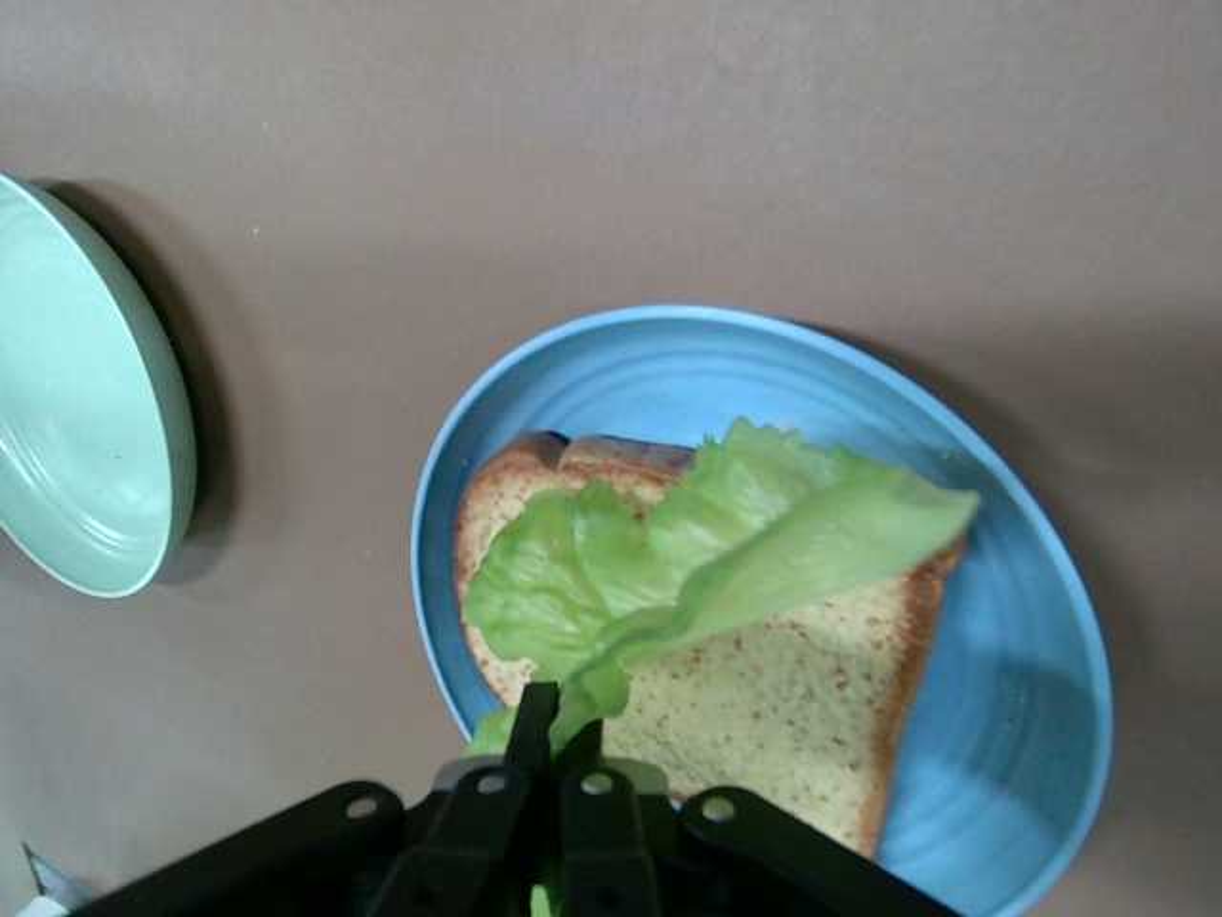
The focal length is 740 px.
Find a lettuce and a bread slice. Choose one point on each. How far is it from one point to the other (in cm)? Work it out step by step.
Lettuce: pixel (596, 583), depth ≈ 18.5 cm
Bread slice: pixel (787, 707), depth ≈ 18.4 cm
Difference in the image plane ≈ 5.7 cm
Depth difference = 18.5 − 18.4 = 0.1 cm
Distance = √(difference in the image plane² + depth difference²) = √(5.7² + 0.1²) = 5.7 cm
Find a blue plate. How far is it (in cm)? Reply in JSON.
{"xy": [1007, 740], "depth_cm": 17.9}
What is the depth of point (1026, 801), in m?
0.175
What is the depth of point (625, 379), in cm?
21.1
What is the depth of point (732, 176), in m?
0.185
